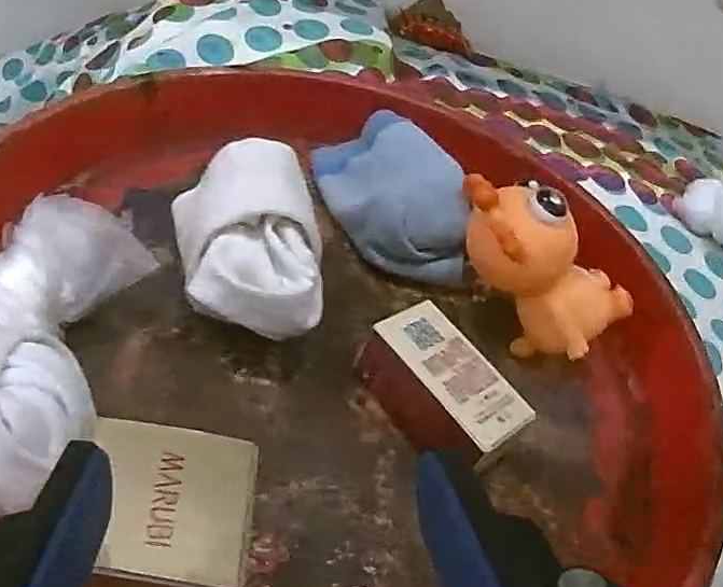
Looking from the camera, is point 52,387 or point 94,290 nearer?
point 52,387

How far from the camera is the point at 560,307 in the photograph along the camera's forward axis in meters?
0.257

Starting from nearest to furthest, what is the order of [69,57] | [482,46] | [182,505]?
[182,505], [69,57], [482,46]

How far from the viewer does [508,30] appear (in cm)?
50.7

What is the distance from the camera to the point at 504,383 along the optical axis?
0.231 m

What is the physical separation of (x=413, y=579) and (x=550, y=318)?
0.381 feet

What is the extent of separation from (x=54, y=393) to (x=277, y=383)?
0.303ft

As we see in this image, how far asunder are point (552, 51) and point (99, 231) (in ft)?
1.412

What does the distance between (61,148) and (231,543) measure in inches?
8.21

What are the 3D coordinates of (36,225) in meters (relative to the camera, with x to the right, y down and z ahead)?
(-0.111, -0.023, 0.206)

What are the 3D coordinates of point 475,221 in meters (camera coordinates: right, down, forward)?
(0.045, -0.028, 0.257)

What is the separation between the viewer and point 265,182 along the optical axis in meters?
0.240

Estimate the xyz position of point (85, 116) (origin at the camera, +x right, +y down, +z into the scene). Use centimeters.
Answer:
(-12.6, -8.2, 28.0)

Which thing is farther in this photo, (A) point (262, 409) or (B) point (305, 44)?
(B) point (305, 44)

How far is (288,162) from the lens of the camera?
9.96 inches

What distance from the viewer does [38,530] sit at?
0.269ft

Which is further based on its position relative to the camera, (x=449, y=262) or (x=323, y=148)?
(x=323, y=148)

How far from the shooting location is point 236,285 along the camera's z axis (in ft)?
0.715

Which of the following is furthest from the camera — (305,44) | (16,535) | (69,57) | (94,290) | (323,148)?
(69,57)

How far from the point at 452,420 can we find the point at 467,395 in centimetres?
1.1

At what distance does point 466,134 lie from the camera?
1.118 ft

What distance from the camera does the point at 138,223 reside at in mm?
283

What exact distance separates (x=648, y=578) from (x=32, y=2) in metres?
0.637
